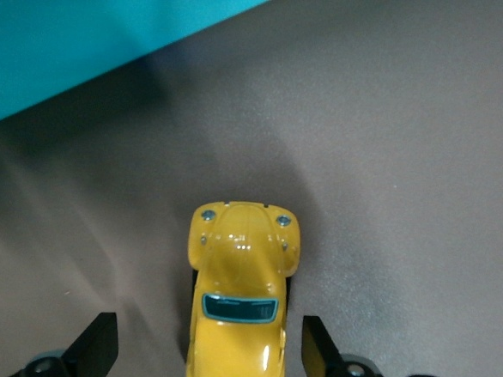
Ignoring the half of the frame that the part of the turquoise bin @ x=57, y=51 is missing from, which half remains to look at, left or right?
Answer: Left.
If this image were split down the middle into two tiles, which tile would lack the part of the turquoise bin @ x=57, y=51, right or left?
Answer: Right.
